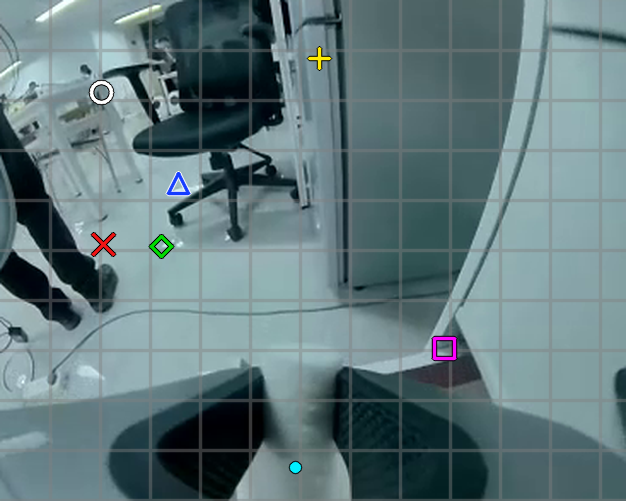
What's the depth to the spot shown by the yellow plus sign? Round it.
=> around 36 cm
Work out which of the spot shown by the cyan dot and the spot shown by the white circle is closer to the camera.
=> the spot shown by the cyan dot
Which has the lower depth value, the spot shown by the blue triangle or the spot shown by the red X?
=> the spot shown by the red X
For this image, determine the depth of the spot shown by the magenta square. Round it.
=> around 21 cm
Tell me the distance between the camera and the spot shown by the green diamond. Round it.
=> around 105 cm
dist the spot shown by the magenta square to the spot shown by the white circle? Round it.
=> around 214 cm
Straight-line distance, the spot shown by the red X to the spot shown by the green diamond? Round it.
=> around 42 cm
